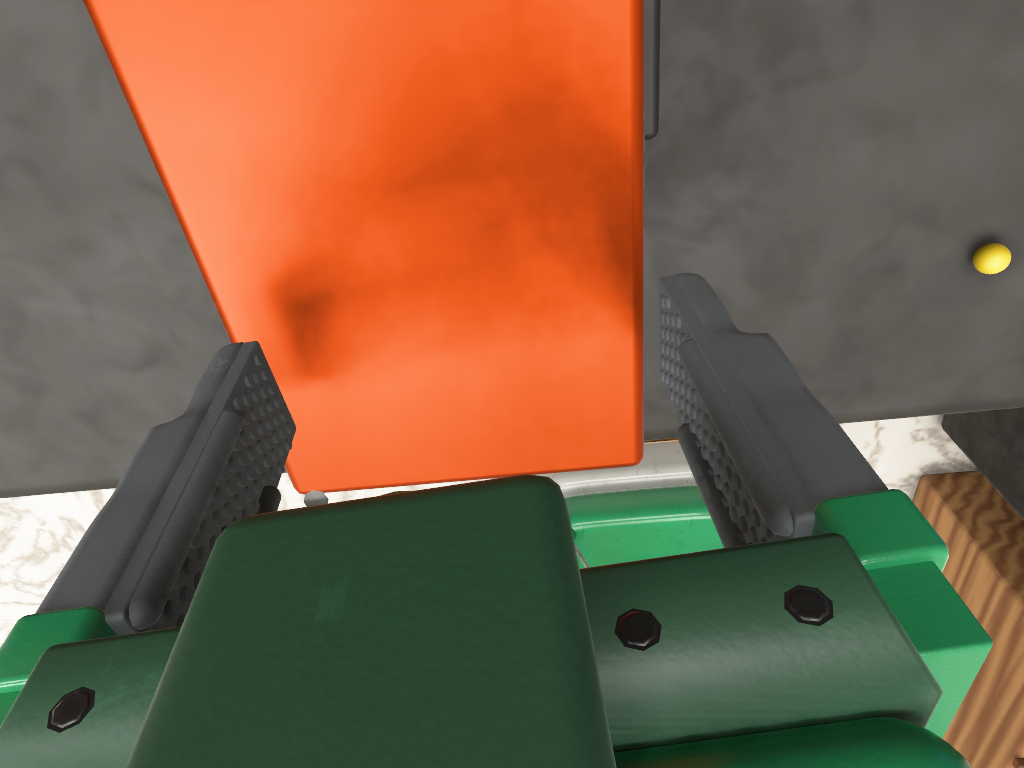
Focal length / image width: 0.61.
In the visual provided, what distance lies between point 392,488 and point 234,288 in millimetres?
1248

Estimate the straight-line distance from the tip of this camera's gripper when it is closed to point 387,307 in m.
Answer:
0.024

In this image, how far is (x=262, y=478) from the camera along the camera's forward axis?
14.1 cm

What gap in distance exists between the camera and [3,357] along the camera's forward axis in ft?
0.994

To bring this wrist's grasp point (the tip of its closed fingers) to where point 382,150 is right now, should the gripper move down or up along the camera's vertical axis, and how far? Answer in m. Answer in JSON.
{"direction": "up", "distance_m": 0.044}

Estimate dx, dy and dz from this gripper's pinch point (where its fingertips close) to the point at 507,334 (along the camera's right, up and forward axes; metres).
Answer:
(0.010, 0.006, 0.008)

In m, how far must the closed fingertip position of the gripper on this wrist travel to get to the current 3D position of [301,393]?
0.052

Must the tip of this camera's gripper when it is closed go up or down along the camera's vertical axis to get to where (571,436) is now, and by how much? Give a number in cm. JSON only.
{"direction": "down", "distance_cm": 2.2}

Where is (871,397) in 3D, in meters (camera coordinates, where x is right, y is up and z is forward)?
(0.179, -0.007, 0.316)

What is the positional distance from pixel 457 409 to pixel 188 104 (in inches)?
3.78

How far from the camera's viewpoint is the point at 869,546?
0.080 meters

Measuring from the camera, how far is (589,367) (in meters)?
0.171

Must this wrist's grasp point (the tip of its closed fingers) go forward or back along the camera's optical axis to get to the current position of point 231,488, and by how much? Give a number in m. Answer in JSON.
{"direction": "back", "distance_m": 0.032}

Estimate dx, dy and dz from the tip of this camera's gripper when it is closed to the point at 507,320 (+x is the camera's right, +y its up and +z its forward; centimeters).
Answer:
(1.0, 0.9, 0.5)

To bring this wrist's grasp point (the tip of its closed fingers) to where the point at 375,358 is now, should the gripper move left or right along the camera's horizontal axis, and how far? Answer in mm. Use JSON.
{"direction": "left", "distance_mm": 25}

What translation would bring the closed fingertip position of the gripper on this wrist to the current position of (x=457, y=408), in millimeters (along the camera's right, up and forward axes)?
(-4, -14, 22)

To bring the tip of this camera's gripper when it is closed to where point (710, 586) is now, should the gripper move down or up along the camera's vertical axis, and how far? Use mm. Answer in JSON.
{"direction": "down", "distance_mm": 29}

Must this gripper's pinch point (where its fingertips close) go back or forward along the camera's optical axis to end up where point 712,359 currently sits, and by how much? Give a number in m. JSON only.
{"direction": "back", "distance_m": 0.038}

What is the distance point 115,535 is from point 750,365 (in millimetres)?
111

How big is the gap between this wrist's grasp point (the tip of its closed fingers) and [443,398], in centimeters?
2.4
